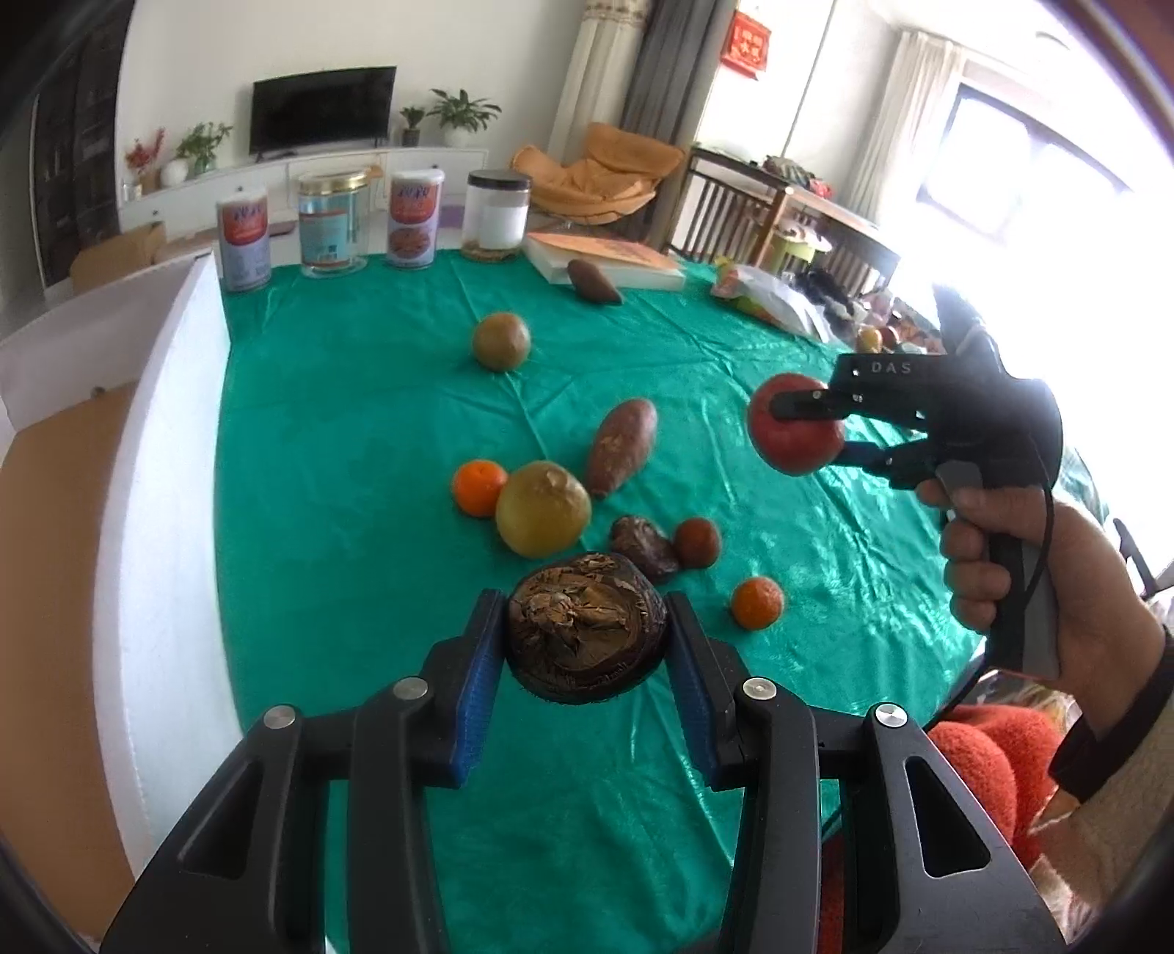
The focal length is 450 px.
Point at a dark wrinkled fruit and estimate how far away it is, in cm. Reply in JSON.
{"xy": [585, 637], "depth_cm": 10.4}
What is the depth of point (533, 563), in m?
0.251
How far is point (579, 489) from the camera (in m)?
0.239
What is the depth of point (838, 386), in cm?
19.9
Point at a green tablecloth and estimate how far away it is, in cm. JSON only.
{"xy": [353, 412], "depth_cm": 29.9}
